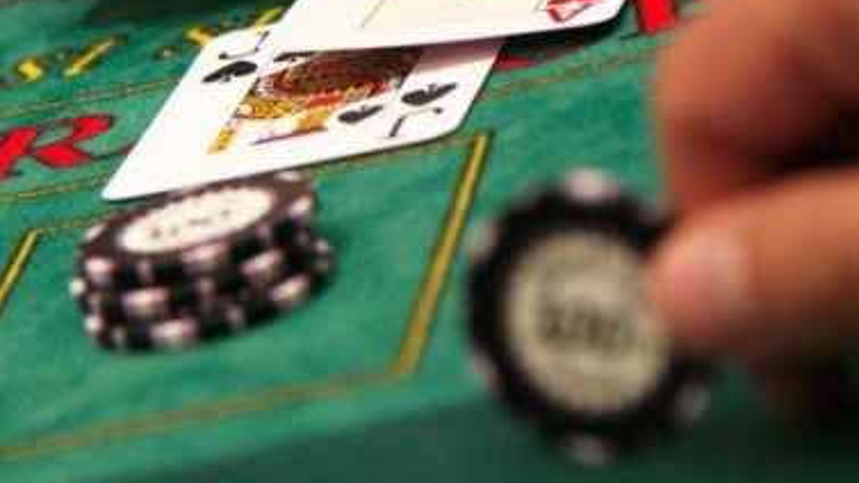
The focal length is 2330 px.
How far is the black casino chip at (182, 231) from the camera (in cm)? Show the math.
Edges: (77, 260), (317, 206)
True size ~ 14.6 cm
Apparent size = sqrt((317 - 77)**2 + (260 - 206)**2) = 246 px
Distance from the camera = focal length * true size / apparent size = 2330 * 14.6 / 246 = 138.3 cm
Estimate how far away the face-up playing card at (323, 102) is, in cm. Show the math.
Edges: (102, 196), (497, 45)
True size ~ 29.1 cm
Apparent size = sqrt((497 - 102)**2 + (196 - 45)**2) = 423 px
Distance from the camera = focal length * true size / apparent size = 2330 * 29.1 / 423 = 160.3 cm
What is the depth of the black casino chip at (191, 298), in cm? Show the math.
Edges: (81, 319), (332, 276)
True size ~ 14.7 cm
Apparent size = sqrt((332 - 81)**2 + (319 - 276)**2) = 255 px
Distance from the camera = focal length * true size / apparent size = 2330 * 14.7 / 255 = 134.3 cm
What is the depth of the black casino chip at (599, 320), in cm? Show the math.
Edges: (588, 170), (588, 463)
True size ~ 13.7 cm
Apparent size = 463 - 170 = 293 px
Distance from the camera = focal length * true size / apparent size = 2330 * 13.7 / 293 = 108.9 cm
